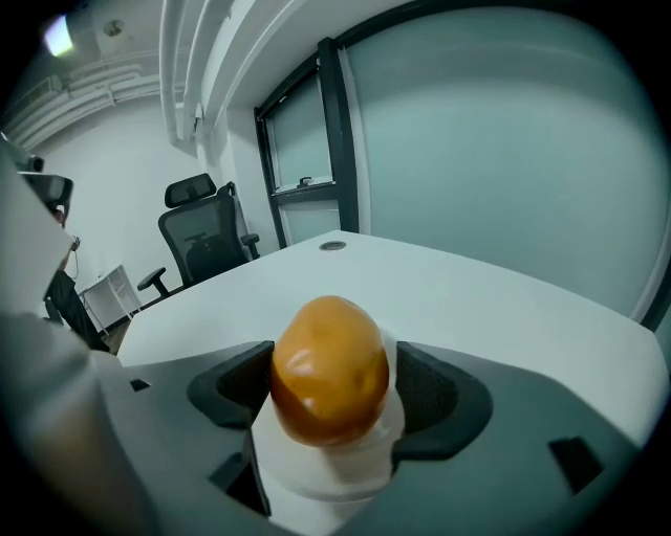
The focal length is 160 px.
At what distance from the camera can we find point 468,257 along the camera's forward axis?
1.919 feet

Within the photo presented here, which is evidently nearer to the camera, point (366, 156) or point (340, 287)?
point (340, 287)

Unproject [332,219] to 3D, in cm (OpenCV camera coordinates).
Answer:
(-1.9, -32.3, 107.7)

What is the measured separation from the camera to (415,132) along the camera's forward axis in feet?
1.684

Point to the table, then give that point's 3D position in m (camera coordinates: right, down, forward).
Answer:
(473, 294), at (0.207, 0.044, 0.192)

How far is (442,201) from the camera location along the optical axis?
0.575m

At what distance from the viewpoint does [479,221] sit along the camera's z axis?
49.8cm

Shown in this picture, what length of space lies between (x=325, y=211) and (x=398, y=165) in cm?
59.0

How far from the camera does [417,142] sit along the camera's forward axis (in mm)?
532

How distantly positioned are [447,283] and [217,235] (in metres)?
1.184

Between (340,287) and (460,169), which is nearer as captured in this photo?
(340,287)

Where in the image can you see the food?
(331, 360)

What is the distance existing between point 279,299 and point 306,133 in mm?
1161

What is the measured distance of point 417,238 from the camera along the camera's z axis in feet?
2.398

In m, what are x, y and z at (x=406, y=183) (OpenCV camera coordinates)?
(0.329, -0.382, 0.656)

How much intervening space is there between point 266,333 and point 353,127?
3.160 feet

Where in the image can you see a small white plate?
(324, 477)

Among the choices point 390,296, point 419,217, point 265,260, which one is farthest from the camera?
point 419,217

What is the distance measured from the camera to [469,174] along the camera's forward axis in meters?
0.454

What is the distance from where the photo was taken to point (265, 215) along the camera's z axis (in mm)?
1433
